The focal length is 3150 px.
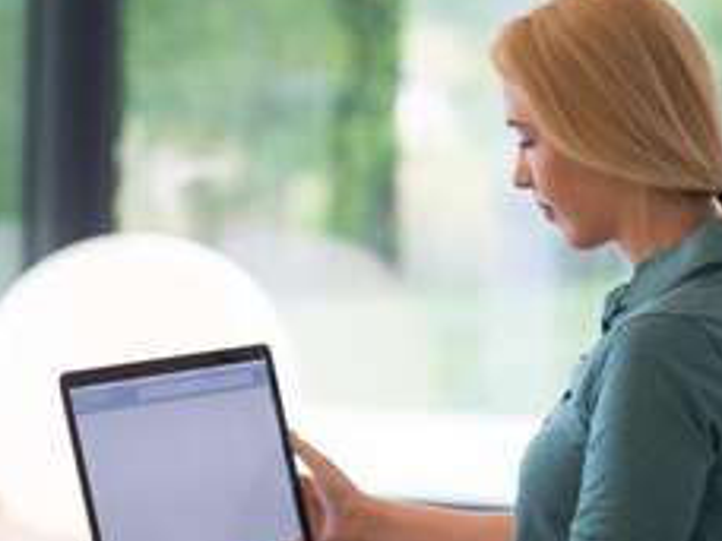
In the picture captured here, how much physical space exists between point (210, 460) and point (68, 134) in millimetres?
4758

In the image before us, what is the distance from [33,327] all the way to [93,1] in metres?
1.57

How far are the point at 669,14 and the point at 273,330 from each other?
3747 millimetres

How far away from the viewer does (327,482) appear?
3.33 meters

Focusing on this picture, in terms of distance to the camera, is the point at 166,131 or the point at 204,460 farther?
the point at 166,131

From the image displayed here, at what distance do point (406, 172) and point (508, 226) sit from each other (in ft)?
0.95

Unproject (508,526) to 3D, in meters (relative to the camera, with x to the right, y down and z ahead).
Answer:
(0.16, 0.27, 3.37)

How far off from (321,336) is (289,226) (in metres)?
0.29

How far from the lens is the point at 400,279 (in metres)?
7.76

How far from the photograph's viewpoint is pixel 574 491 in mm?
2997

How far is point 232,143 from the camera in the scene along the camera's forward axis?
7.86 m

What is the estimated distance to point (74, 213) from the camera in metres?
7.86

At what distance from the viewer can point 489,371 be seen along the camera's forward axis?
25.3 ft

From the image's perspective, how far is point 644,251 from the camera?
3.02m

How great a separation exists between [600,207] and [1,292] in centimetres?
480

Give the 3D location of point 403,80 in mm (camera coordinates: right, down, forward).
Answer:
(105, -467, 7747)

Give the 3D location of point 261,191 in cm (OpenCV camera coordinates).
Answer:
(-25, -20, 783)

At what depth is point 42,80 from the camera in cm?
776

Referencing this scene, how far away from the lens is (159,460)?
122 inches

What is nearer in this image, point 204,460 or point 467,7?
point 204,460

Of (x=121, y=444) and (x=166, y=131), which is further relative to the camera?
(x=166, y=131)
